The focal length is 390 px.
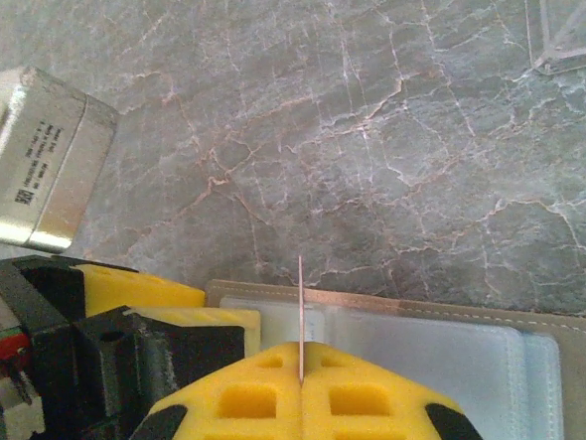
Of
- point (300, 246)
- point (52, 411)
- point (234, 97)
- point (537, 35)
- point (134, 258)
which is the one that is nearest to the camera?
point (52, 411)

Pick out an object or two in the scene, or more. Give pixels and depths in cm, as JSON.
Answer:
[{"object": "wallet", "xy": [459, 358], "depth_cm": 12.0}]

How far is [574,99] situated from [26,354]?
168 millimetres

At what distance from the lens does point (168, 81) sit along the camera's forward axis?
0.23 metres

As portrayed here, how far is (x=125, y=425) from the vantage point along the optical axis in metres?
0.10

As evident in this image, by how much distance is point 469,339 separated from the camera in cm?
11.8

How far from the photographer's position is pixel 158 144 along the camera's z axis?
0.758ft

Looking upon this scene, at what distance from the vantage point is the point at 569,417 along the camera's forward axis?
109mm

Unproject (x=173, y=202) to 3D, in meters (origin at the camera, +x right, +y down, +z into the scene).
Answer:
(-0.067, -0.010, 0.219)

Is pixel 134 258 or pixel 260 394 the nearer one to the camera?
pixel 260 394

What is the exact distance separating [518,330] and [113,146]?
250mm

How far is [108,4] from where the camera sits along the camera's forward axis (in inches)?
10.99

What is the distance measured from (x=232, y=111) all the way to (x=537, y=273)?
151mm

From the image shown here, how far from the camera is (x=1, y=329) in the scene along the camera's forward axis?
0.322 feet

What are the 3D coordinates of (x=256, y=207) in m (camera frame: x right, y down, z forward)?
(-0.017, -0.006, 0.184)

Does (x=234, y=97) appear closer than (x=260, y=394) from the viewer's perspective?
No

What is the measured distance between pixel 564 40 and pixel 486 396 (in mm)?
112

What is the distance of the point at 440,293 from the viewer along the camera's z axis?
13.3cm
